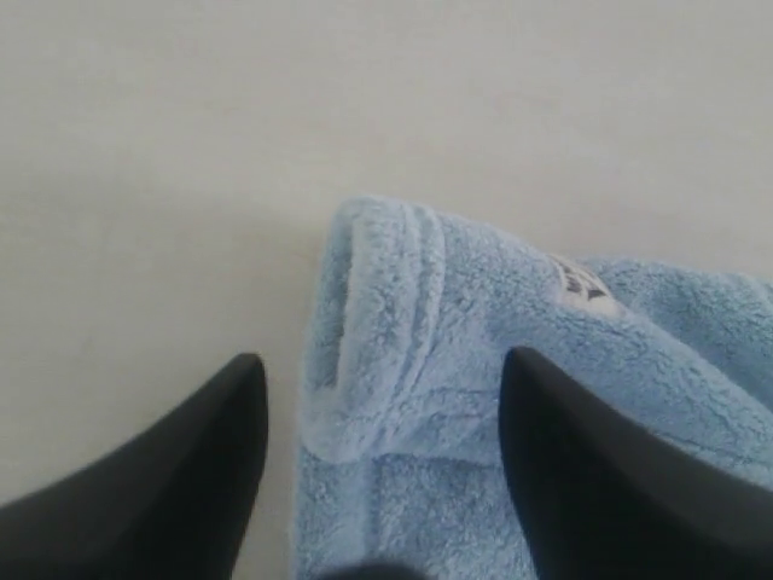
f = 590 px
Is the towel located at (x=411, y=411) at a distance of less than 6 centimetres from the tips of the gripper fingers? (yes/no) Yes
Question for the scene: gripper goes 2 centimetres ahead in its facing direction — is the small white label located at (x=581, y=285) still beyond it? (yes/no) Yes
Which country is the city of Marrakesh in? Marrakesh is in Morocco.
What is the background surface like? It is a plain, pale beige or grey surface.
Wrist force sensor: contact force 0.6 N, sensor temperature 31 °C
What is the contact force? The contact force is 0.6 N.
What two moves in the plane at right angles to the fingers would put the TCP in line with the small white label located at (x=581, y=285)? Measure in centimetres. right by 4.7, then up by 1.4
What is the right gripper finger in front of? The right gripper finger is in front of the folded blue towel.
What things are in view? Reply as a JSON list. ["light blue towel", "small white patch with dark marks", "black gripper fingers", "plain beige surface"]
